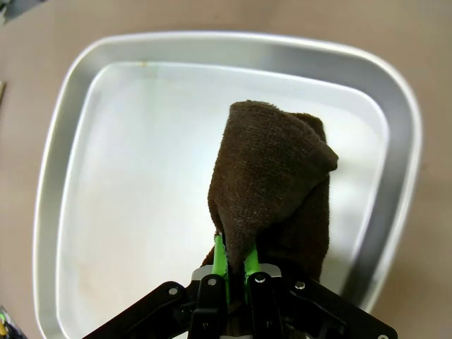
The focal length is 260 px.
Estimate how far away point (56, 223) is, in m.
0.230
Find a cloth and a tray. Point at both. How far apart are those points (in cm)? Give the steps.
Cloth: at (272, 177), depth: about 11.6 cm
Tray: at (226, 42), depth: about 16.3 cm
Gap across the image: about 9.5 cm
Depth gap = 16.3 - 11.6 = 4.7 cm
Distance = sqrt(gap across the image^2 + depth gap^2) = sqrt(9.5^2 + 4.7^2) = 10.6 cm
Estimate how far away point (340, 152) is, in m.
0.152
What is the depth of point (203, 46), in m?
0.172
